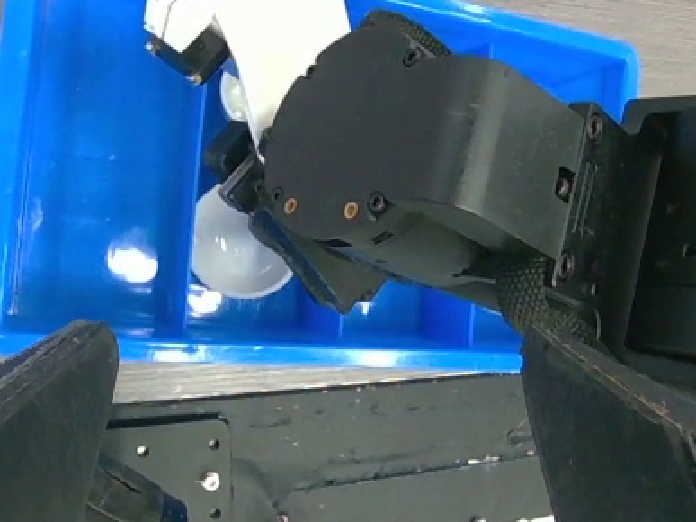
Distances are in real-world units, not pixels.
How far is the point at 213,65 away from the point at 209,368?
0.213 meters

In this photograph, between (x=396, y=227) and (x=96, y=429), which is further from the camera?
(x=396, y=227)

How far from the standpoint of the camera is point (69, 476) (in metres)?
0.122

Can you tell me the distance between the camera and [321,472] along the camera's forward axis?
438mm

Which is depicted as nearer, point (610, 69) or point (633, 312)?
point (633, 312)

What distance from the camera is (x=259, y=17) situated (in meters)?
0.230

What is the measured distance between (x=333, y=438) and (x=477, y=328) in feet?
0.369

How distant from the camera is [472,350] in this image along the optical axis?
1.266ft

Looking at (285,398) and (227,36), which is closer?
(227,36)

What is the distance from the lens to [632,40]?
53.2 cm

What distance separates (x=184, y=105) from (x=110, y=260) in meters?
0.097

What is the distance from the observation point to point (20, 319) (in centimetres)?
36.5

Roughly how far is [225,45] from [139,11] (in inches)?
7.21

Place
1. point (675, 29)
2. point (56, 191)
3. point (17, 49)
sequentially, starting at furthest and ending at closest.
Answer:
point (675, 29) > point (56, 191) > point (17, 49)

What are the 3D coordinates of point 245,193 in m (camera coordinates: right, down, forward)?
(-0.039, -0.025, 0.264)

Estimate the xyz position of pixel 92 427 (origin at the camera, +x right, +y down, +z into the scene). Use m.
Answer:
(-0.049, 0.032, 0.135)

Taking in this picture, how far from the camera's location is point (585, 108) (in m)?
0.184

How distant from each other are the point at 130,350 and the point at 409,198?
0.647 ft

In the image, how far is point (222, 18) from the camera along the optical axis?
0.760 feet

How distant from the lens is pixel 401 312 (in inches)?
17.82

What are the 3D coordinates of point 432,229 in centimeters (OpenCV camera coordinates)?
(2.1, -0.8, 17.8)

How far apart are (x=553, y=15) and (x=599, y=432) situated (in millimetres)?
456

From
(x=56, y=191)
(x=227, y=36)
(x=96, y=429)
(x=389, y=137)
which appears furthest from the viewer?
(x=56, y=191)
